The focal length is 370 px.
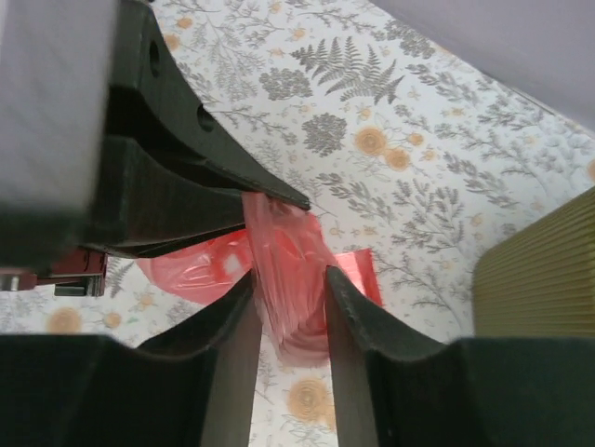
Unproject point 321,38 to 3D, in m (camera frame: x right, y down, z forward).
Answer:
(0.033, -0.266, 0.511)

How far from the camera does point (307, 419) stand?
38.4cm

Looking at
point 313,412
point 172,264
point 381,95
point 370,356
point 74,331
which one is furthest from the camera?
point 381,95

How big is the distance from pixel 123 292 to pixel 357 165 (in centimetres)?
32.0

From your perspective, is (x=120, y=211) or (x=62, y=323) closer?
(x=120, y=211)

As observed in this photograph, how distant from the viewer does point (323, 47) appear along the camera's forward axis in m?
0.51

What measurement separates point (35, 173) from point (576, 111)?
0.59m

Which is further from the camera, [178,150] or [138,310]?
[138,310]

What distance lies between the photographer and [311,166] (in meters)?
0.46

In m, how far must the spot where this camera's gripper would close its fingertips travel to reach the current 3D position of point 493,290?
0.29

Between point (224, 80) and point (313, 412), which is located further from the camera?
point (224, 80)

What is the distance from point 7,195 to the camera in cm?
6.2

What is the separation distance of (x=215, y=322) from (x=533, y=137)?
514 mm

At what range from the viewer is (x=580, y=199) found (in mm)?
266

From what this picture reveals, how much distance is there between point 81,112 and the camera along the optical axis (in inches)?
2.74

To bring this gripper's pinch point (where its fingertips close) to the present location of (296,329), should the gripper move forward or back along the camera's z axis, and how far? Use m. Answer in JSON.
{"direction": "back", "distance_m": 0.023}

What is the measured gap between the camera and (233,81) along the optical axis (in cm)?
49.6

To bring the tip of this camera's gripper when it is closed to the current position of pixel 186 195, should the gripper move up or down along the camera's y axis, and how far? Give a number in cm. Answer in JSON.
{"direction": "up", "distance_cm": 2.9}

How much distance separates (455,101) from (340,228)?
0.764ft

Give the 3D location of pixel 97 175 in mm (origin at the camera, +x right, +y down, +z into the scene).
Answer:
(-40, -10, 73)

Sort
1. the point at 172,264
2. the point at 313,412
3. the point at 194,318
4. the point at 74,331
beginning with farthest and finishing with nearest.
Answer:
the point at 74,331, the point at 313,412, the point at 172,264, the point at 194,318

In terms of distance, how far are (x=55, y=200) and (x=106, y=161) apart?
13 millimetres

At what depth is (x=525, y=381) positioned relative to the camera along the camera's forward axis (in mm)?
31

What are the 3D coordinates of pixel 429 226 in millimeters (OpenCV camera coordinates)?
(158, -1, 436)

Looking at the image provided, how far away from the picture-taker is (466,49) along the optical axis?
496 mm

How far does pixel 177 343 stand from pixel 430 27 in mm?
568

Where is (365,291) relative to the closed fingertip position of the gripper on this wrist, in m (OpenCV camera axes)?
(0.078, 0.054, 0.265)
